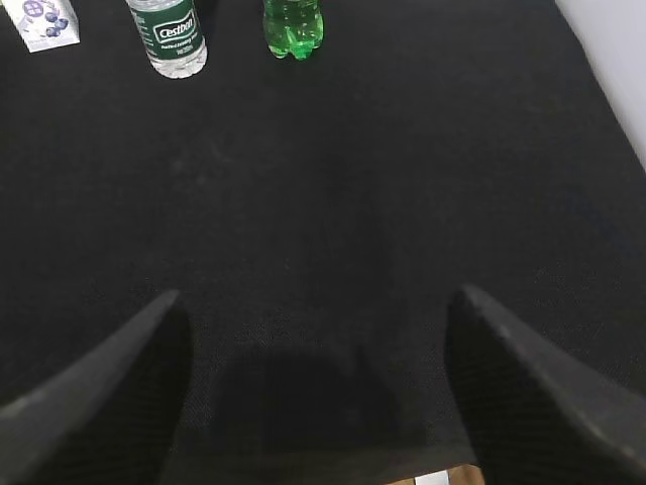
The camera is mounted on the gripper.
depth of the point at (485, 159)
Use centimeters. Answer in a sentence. In camera coordinates, the point at (485, 159) has a depth of 40.1 cm.
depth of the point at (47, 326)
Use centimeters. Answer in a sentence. In camera coordinates, the point at (47, 326) has a depth of 34.1 cm.
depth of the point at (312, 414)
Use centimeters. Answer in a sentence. In camera coordinates, the point at (312, 414) has a depth of 29.8 cm.
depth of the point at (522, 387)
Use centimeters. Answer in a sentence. In camera coordinates, the point at (522, 387) has a depth of 8.2 cm.
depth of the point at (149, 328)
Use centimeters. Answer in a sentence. In camera coordinates, the point at (149, 328) has a depth of 9.4 cm.
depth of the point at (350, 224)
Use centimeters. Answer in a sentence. In camera coordinates, the point at (350, 224) has a depth of 37.3 cm.
